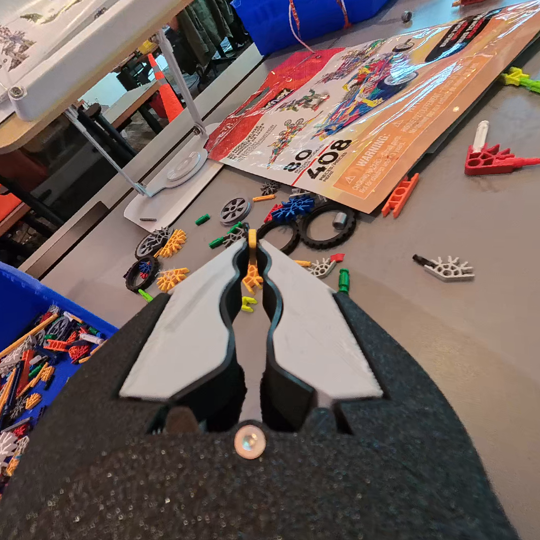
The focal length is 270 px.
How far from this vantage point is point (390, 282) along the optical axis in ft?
0.545

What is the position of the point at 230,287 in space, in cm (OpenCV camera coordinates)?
(-1.5, 0.6, 9.7)

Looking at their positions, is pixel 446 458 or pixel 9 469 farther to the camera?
pixel 9 469

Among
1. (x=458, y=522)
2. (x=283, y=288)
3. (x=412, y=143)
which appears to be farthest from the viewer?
(x=412, y=143)

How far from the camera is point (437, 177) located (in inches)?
7.65

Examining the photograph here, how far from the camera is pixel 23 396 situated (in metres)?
0.263

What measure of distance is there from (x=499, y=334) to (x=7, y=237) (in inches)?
84.28

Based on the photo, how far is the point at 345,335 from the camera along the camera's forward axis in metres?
0.080

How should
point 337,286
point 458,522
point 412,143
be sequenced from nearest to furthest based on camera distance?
1. point 458,522
2. point 337,286
3. point 412,143

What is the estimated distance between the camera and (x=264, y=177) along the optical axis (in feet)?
0.932

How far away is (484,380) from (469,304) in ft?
0.122

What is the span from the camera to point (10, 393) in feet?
0.856

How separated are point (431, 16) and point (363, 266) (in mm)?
359

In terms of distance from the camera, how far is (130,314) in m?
0.270

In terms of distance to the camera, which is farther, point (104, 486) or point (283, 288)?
point (283, 288)

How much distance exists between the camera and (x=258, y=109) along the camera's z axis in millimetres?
392

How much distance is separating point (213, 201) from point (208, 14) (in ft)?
12.318

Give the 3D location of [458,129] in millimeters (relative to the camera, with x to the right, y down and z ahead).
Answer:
(142, -107, 211)

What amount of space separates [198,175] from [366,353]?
36.5 centimetres

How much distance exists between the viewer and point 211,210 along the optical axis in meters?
0.314

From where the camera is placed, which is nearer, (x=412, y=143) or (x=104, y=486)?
(x=104, y=486)

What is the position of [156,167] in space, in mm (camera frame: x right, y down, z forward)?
(-219, -198, 503)

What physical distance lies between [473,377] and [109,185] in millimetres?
683
